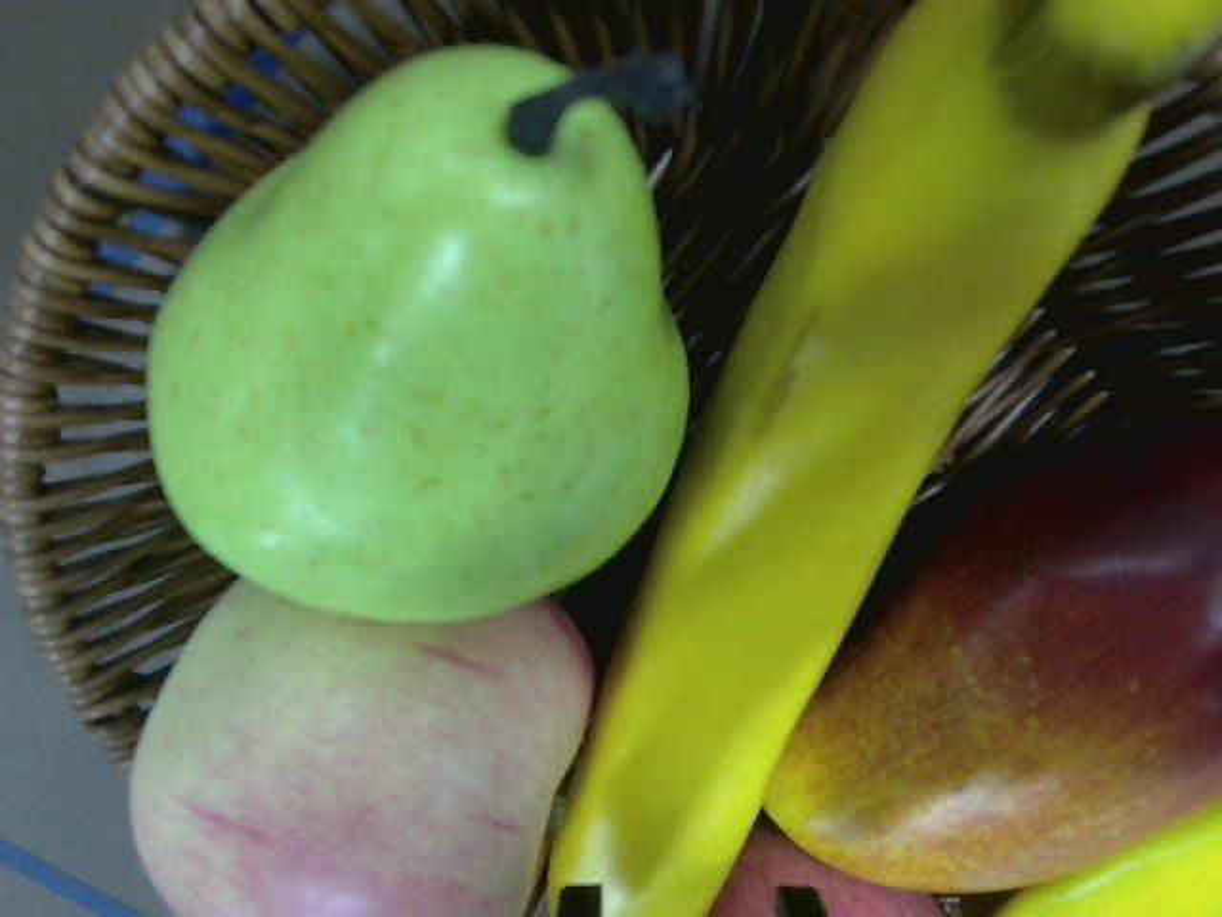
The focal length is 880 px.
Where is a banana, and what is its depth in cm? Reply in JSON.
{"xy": [961, 182], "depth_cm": 10.7}
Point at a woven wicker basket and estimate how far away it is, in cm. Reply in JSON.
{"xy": [239, 81], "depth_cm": 12.4}
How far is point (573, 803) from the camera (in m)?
0.158
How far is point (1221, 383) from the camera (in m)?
0.155
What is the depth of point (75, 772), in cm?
23.9
